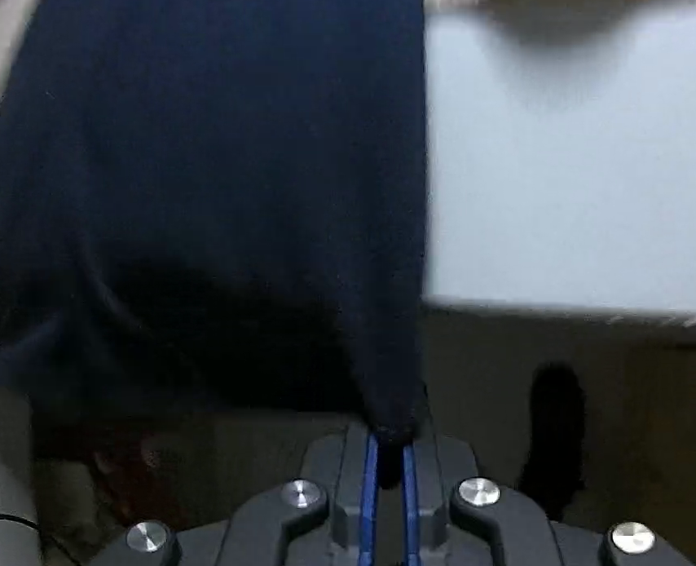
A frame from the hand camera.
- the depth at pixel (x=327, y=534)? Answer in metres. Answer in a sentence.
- From where the picture was taken, pixel (x=327, y=534) is about 0.076 meters away.
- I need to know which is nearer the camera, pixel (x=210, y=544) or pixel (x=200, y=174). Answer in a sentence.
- Between pixel (x=210, y=544) and pixel (x=200, y=174), the one closer to the camera is pixel (x=210, y=544).
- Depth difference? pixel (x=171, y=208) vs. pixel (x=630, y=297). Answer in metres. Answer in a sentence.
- How much farther pixel (x=171, y=208) is than pixel (x=630, y=297) from the camera: 0.053 meters.
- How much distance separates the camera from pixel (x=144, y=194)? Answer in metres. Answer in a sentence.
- Pixel (x=144, y=194) lies at roughly 0.170 meters from the camera.
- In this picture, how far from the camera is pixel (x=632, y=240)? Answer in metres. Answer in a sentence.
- The depth of pixel (x=632, y=240) is 0.111 meters.
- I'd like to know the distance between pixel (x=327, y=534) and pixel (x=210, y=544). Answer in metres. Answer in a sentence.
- Pixel (x=210, y=544) lies at a distance from pixel (x=327, y=534) of about 0.020 meters.
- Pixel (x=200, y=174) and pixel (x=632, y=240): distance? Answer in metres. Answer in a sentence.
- Between pixel (x=200, y=174) and pixel (x=632, y=240), the distance is 0.132 meters.
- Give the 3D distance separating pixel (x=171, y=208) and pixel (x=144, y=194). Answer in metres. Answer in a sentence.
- The distance of pixel (x=171, y=208) from pixel (x=144, y=194) is about 0.017 meters.
